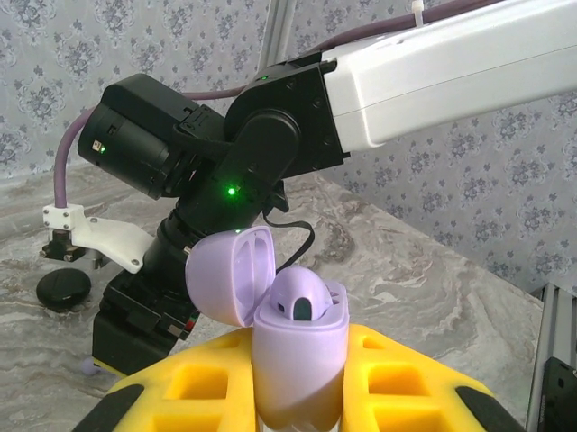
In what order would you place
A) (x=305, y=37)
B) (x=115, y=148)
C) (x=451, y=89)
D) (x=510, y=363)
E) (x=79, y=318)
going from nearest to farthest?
(x=451, y=89) < (x=115, y=148) < (x=79, y=318) < (x=510, y=363) < (x=305, y=37)

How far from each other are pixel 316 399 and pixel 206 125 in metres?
0.182

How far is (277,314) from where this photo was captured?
68mm

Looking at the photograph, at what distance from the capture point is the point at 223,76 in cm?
78.0

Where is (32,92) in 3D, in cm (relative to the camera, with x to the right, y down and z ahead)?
(-36.8, -18.0, 50.7)

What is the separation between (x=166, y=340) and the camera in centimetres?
25.5

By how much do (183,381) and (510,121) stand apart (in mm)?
703

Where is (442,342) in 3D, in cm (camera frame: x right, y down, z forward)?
(20.3, 16.5, 45.9)

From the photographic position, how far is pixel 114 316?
0.250 meters

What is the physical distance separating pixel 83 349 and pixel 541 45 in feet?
1.369

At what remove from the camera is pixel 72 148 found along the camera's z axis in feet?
1.925

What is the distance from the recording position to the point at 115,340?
0.248 m

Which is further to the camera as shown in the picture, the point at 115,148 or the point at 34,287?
the point at 34,287

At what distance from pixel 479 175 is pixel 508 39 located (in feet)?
1.830

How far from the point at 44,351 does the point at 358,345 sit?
364 millimetres

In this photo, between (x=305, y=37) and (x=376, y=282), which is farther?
(x=305, y=37)

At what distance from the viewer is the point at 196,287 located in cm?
7.4

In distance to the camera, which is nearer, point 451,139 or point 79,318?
point 79,318

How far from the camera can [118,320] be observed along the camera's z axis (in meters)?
0.249

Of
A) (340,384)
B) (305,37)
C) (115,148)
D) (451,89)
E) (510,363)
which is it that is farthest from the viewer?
(305,37)

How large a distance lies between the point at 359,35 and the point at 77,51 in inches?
20.01

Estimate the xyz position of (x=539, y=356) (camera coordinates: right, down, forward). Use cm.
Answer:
(34.7, 19.3, 48.0)

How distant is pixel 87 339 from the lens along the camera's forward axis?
347 mm
